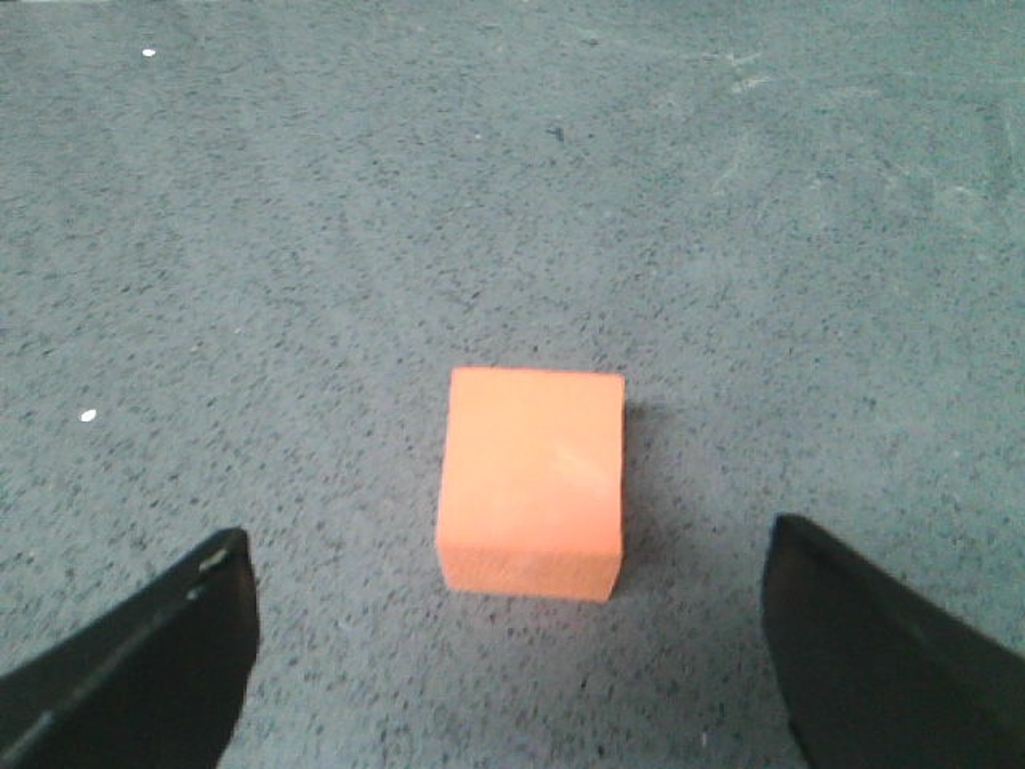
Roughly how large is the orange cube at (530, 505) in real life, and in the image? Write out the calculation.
Physical span: about 8.1 cm
Edges: (526, 593), (538, 370)
Span in pixels = sqrt((538 - 526)^2 + (593 - 370)^2) = 223 px
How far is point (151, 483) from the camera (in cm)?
31.9
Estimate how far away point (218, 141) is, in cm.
41.5
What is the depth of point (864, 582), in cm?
9.2
